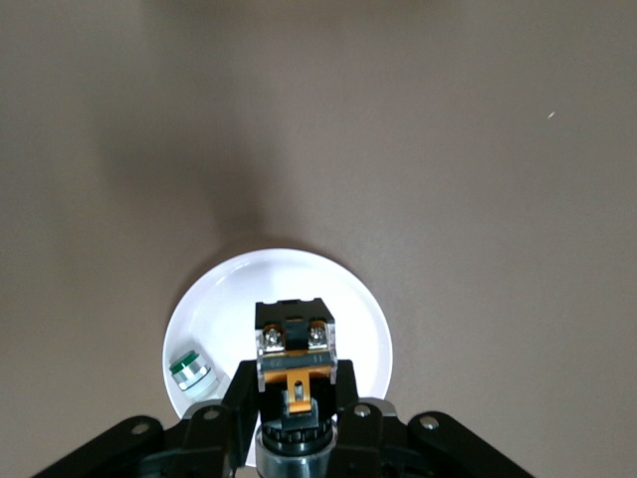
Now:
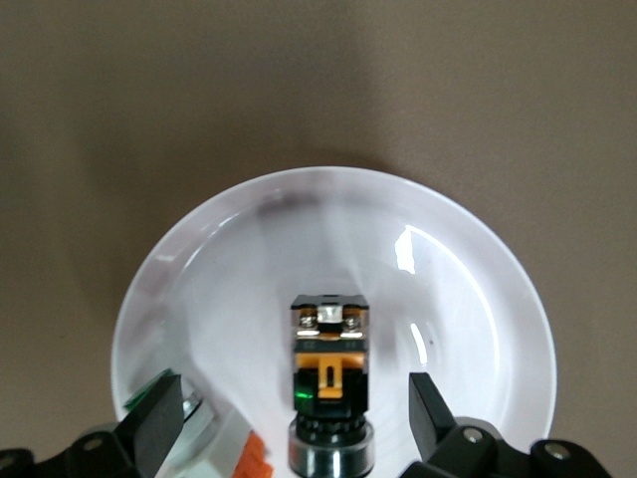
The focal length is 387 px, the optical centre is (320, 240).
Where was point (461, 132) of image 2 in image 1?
[352, 231]
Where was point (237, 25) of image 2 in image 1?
[241, 171]
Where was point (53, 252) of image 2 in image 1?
[126, 284]
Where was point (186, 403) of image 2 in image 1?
[203, 368]
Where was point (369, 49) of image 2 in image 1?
[308, 188]
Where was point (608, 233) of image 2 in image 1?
[424, 284]
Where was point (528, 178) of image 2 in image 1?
[385, 256]
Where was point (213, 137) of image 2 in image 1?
[224, 226]
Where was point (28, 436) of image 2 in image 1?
[97, 393]
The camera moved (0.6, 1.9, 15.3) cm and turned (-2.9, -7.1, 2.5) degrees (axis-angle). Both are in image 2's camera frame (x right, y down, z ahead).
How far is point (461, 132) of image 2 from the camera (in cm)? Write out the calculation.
In image 1: (352, 231)
Lens distortion: small
Without the rotation = (352, 231) rotated by (2.9, 7.1, -2.5) degrees = (400, 209)
Parallax in y = 209 − 132 = 77 px
Pixels from centre = 209 − 240 = -31 px
Depth = (focal length × move down − pixels from centre × move ahead) / parallax = (387 × 1.9 − (-31) × 15.3) / 77 = (735.3 − (-474.3)) / 77 = 1209.6 / 77 = 15.7 cm
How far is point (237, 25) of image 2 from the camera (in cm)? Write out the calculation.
In image 1: (241, 171)
Lens distortion: small
Without the rotation = (241, 171) rotated by (2.9, 7.1, -2.5) degrees = (286, 154)
Parallax in y = 154 − 25 = 129 px
Pixels from centre = 154 − 240 = -86 px
Depth = (focal length × move down − pixels from centre × move ahead) / parallax = (387 × 1.9 − (-86) × 15.3) / 129 = (735.3 − (-1315.8)) / 129 = 2051.1 / 129 = 15.9 cm
